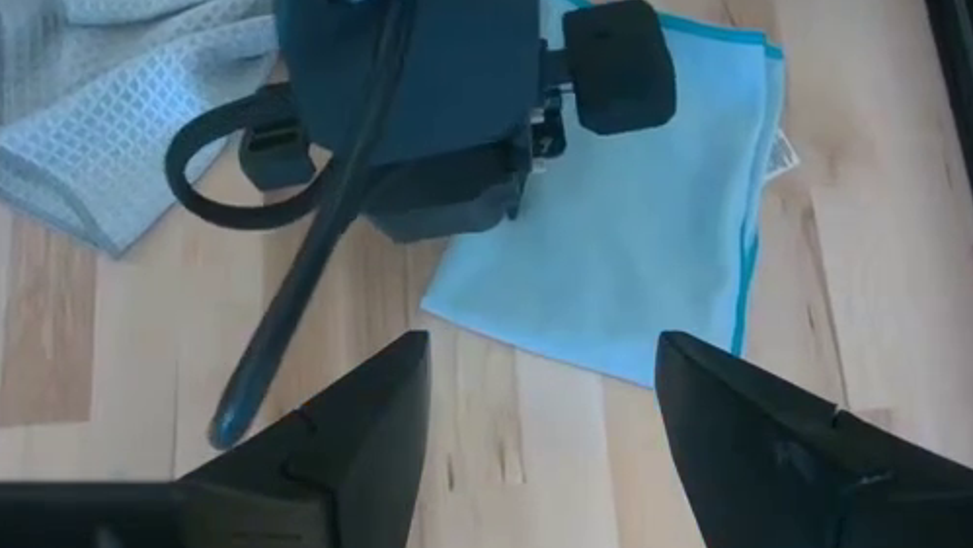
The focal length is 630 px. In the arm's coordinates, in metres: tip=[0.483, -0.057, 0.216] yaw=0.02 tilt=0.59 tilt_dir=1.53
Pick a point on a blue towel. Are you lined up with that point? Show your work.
Blue towel: pixel (638, 242)
Spot straight below the gripper: (486, 380)
Offset right in the image ≈ 0.081 m
Offset up in the image ≈ 0.073 m
Image right, in the arm's axes = (cos(yaw), sin(yaw)) = (cos(0.02), sin(0.02)) = (1.000, 0.020)
Image up, in the arm's axes = (-sin(yaw), cos(yaw)) = (-0.020, 1.000)
Move = offset right * image right + offset up * image up = 0.081 * (1.000, 0.020) + 0.073 * (-0.020, 1.000) = (0.080, 0.075) m
Target = tip + move = (0.483, -0.057) + (0.080, 0.075) = (0.563, 0.018) m
Length of the move = sqrt(0.080^2 + 0.075^2) = 0.110 m
Lined up (within 0.02 m)? 0.110 >= 0.02, so no
